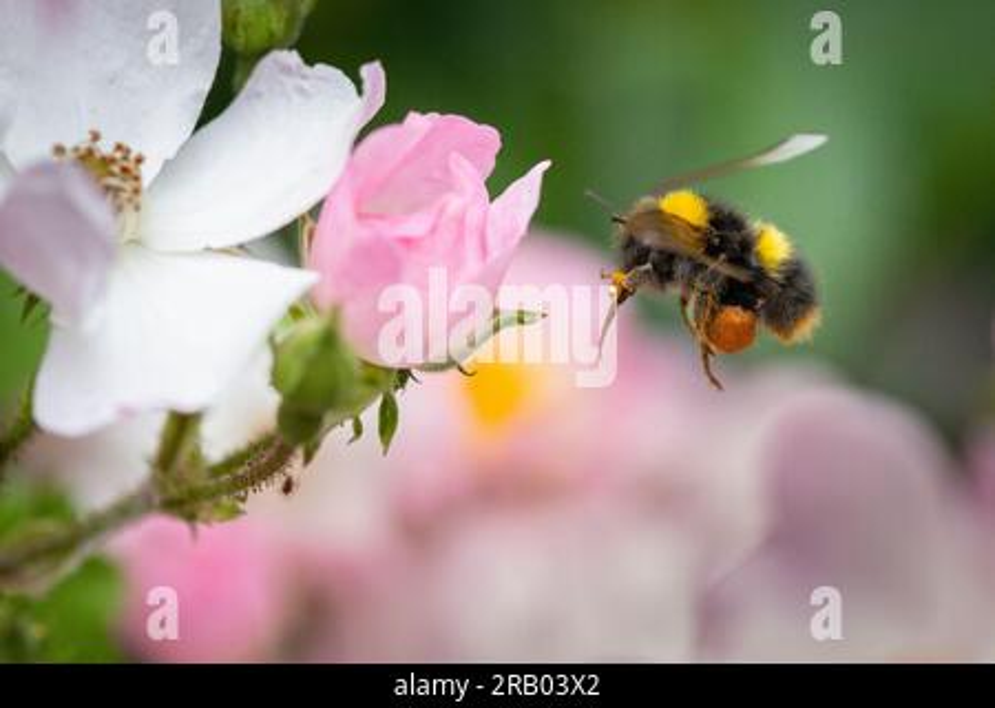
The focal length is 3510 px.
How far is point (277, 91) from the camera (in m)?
0.221
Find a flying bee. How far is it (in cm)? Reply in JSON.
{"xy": [717, 262], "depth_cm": 25.2}
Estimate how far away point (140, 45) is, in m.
0.223
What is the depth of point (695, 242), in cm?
25.2
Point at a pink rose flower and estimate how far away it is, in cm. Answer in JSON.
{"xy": [416, 224], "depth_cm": 21.4}
